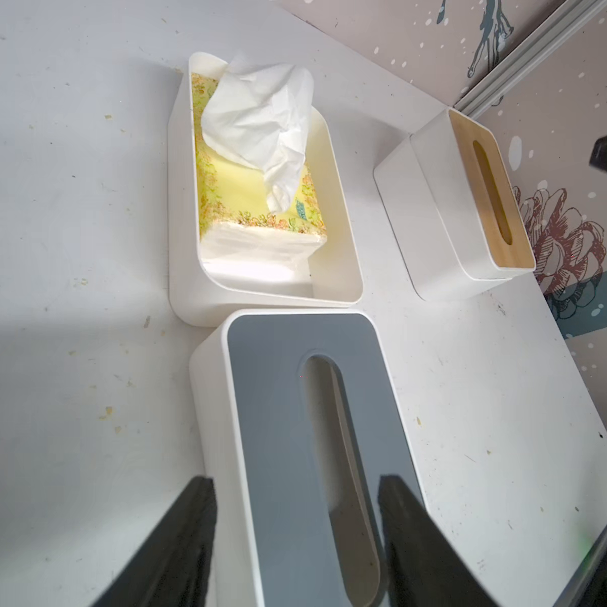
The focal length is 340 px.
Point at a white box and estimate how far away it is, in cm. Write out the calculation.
Position in the image: (443, 178)
Edge pixels: (392, 227), (509, 184)
Apparent size = sqrt((509 - 392)^2 + (227 - 184)^2) = 125 px
Physical size ≈ 14.6 cm
Depth = focal length * physical size / apparent size = 340 * 14.6 / 125 = 39.7 cm
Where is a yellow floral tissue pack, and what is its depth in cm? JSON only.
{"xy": [244, 232], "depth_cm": 22.2}
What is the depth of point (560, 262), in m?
0.668
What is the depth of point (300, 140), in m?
0.266
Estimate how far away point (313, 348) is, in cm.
20.2
